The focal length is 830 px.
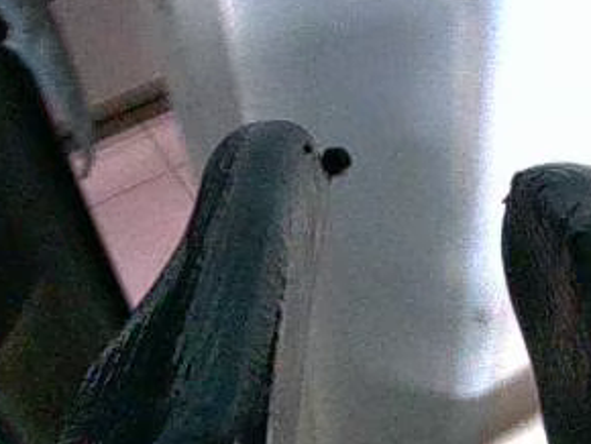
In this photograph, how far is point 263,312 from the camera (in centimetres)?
6.7

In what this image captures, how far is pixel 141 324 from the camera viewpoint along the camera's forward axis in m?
0.07

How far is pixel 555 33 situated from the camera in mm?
173

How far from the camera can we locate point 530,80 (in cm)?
18.2

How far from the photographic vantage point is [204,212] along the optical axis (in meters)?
0.08

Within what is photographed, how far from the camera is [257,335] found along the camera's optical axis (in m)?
0.07

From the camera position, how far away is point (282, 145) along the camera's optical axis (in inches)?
3.52

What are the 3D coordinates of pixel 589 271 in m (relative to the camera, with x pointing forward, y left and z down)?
(0.073, -0.026, 0.004)

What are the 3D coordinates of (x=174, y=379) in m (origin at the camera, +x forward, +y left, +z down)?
(0.062, 0.009, 0.011)

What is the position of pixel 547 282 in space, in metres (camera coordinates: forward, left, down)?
(0.084, -0.026, 0.006)

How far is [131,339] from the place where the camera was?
0.218 ft

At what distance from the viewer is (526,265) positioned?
3.57 inches
